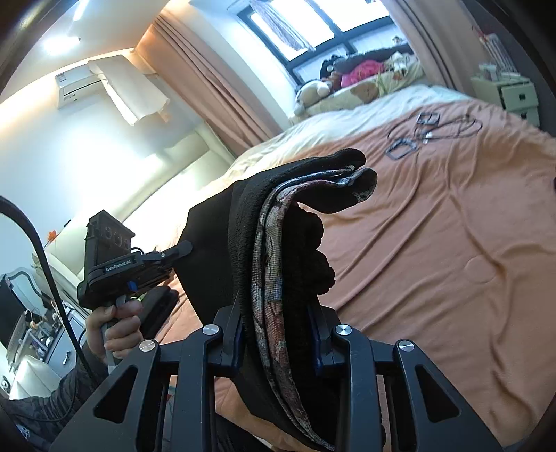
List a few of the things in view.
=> bed, black garment, curtains, window, stuffed toy, pink sheet
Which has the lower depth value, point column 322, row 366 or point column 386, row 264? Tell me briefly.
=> point column 322, row 366
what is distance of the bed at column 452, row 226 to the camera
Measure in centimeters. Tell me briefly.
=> About 22.4cm from the camera.
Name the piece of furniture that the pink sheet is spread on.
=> the bed
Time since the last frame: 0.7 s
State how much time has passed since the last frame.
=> 0.7 s
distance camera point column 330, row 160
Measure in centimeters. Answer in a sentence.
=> The depth is 10.5cm.
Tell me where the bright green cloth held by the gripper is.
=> The cloth held by the gripper is black with a patterned strip, not bright green.
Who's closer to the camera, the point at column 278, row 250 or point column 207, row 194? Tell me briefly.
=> the point at column 278, row 250
